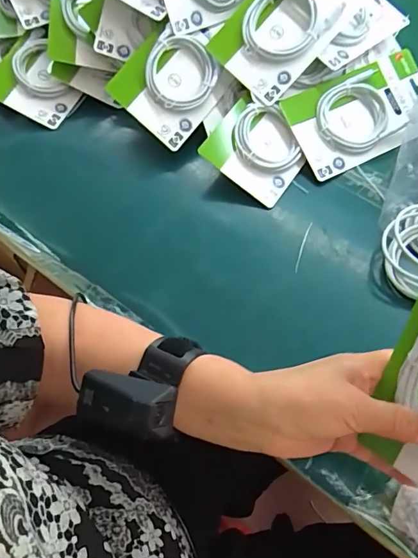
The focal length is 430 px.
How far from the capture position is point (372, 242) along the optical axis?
456 millimetres

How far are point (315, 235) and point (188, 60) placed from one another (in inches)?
9.91

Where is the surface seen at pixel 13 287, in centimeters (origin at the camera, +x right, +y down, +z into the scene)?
(-14.3, 0.7, 31.4)

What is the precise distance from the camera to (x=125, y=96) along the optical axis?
0.508m

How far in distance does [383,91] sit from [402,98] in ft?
0.117

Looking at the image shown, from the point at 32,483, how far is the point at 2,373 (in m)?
0.084

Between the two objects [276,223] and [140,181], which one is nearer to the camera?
[276,223]

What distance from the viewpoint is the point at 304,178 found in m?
0.496

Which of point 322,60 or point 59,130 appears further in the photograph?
point 59,130

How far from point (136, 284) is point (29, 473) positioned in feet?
0.759

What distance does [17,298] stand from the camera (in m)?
0.309

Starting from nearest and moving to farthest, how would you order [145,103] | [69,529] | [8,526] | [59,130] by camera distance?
[8,526] → [69,529] → [145,103] → [59,130]

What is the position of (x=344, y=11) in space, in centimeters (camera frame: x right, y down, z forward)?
(14.7, -28.7, 48.8)

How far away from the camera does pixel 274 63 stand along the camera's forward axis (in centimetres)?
49.2

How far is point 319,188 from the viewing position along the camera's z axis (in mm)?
489

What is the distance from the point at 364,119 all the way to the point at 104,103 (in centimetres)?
31.8

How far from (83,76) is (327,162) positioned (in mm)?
317

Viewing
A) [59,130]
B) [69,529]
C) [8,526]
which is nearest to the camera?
[8,526]

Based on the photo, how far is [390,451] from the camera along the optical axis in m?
0.290

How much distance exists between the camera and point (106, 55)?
1.731 ft

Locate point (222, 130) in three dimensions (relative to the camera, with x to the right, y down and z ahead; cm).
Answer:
(1.5, -16.1, 48.4)

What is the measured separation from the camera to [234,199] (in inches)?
19.16

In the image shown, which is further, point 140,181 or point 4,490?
point 140,181
